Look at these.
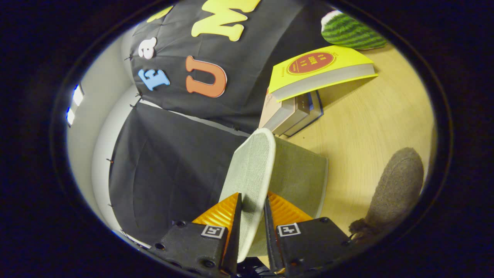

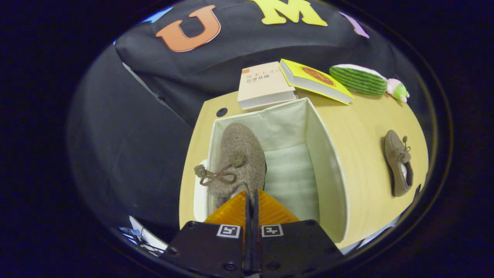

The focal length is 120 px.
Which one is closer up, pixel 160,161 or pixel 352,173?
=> pixel 352,173
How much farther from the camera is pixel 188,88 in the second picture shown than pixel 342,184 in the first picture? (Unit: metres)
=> 0.442 meters
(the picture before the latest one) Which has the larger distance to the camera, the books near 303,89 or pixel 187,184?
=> pixel 187,184
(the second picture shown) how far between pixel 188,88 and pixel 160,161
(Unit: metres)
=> 0.531 meters
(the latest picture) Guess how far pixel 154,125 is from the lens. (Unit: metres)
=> 0.577 meters
